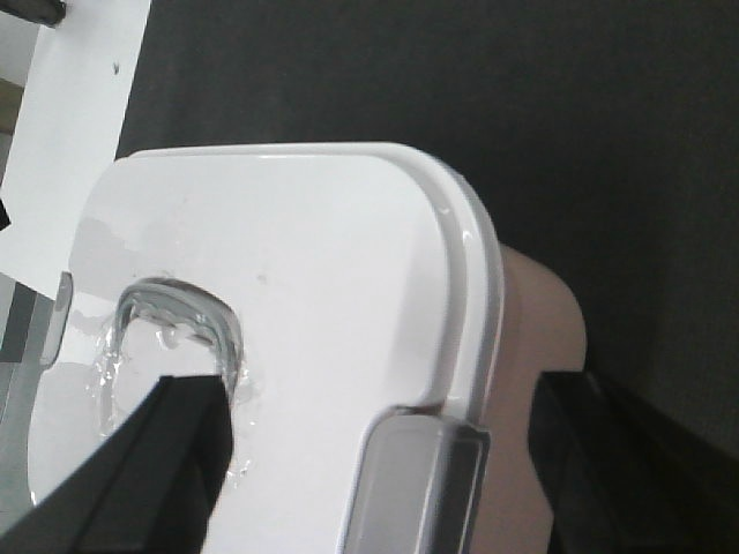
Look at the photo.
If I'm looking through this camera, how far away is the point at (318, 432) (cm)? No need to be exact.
It's about 19cm away.
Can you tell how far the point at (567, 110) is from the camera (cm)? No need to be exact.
Depth: 32cm.
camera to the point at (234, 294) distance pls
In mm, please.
It's roughly 246mm from the lens.
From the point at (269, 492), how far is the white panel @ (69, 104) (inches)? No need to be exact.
approx 35in
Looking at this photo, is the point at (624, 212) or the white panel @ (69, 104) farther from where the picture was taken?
The white panel @ (69, 104), I'd say.
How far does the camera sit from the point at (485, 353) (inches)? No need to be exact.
Depth: 7in.
